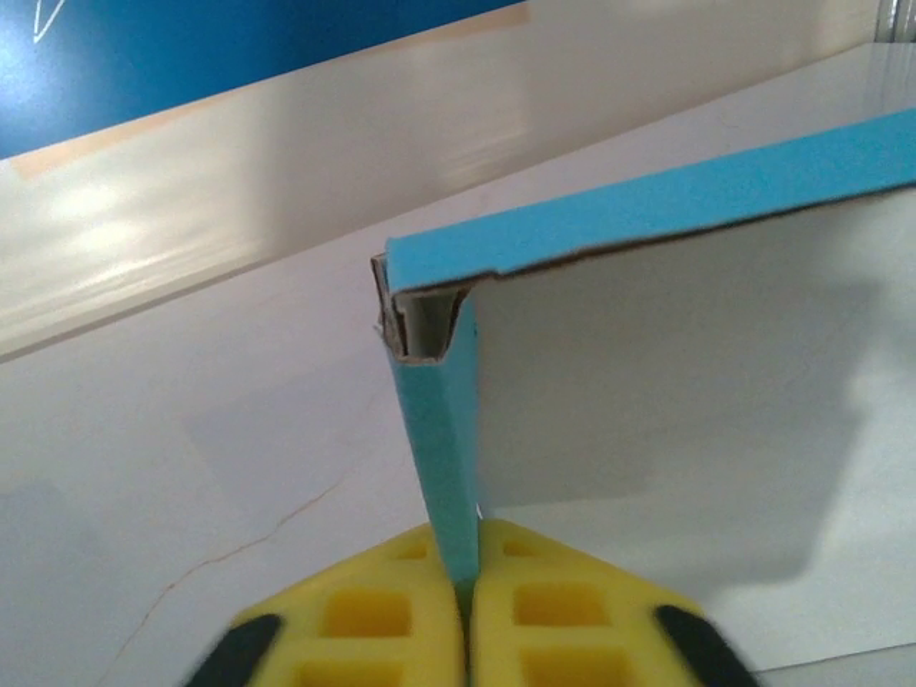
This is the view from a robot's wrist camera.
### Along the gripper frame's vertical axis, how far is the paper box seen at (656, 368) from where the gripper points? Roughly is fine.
In the gripper's own frame, the vertical correction needed to align with the paper box seen at (656, 368) is 3 cm up.

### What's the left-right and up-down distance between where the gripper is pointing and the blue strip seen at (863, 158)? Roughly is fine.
Jog 4 cm to the right and 6 cm up.

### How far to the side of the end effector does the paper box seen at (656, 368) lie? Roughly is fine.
Best guess: 3 cm to the right.

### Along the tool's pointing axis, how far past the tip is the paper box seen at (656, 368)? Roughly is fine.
1 cm.

